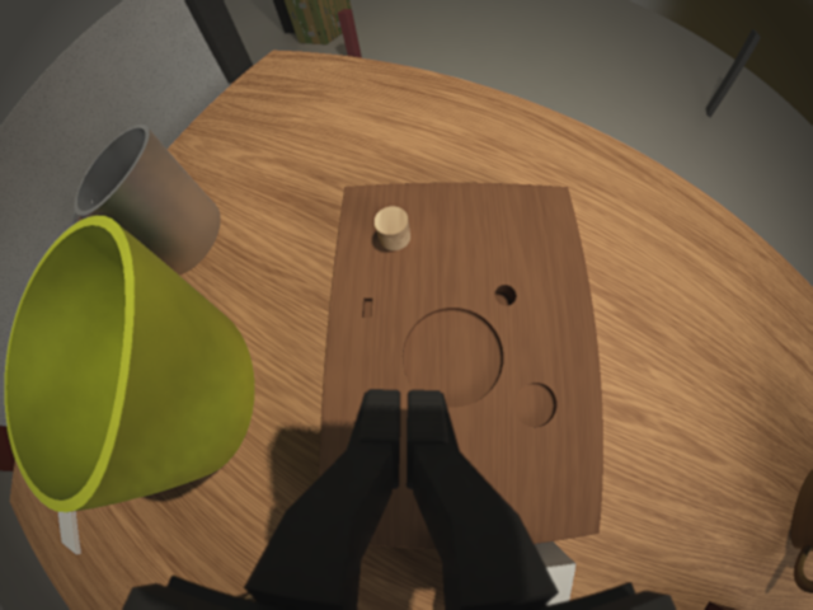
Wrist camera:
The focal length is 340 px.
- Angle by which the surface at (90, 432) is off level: 84 degrees
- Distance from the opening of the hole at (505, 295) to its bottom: 1 cm
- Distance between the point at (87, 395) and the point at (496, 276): 25 cm
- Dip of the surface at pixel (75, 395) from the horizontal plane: 85 degrees
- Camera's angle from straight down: 20 degrees
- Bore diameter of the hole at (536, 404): 2 cm
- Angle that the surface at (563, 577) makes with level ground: 0 degrees
